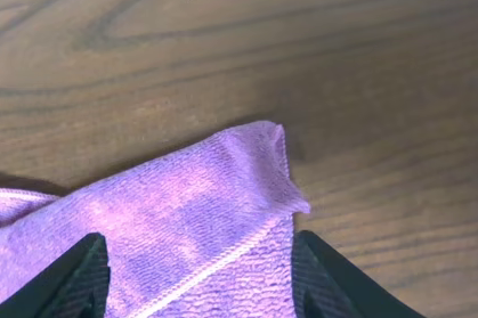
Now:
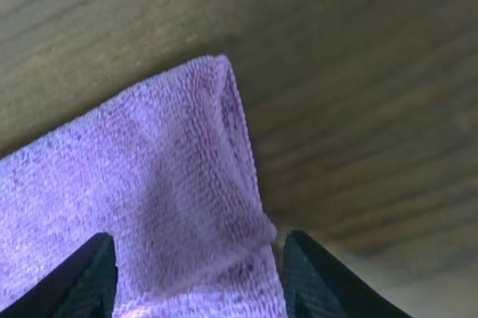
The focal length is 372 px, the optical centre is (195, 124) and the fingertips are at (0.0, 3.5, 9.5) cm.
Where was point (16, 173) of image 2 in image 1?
[141, 177]
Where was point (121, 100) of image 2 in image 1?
[216, 135]
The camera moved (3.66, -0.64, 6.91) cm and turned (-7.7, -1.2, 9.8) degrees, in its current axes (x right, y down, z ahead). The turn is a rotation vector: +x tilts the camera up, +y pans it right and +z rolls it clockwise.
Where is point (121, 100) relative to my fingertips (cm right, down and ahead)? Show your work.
In image 1: (216, 135)
Lens distortion: small
With the camera's turn undone = (216, 135) rotated by (7.7, 1.2, -9.8) degrees = (221, 81)
Shift in x = 221 - 121 = 100 px
Pixels from centre = 221 - 195 = 26 px
Depth = (focal length * move right - pixels from centre * move ahead) / shift = (372 * 3.66 - 26 * 6.91) / 100 = (1361.52 - 179.66) / 100 = 1181.86 / 100 = 11.8 cm
Right of the camera = (x - centre x) * depth / focal length = (121 - 195) * 11.8 / 372 = -2.3 cm
Down from the camera = (y - centre y) * depth / focal length = (100 - 124) * 11.8 / 372 = -0.8 cm
From the fingertips = (right, down, depth) - fingertips = (-2.3, -0.8, 11.8) - (0.0, 3.5, 9.5) = (-2.3, -4.3, 2.3) cm
Would the fingertips close on that exact spot? no
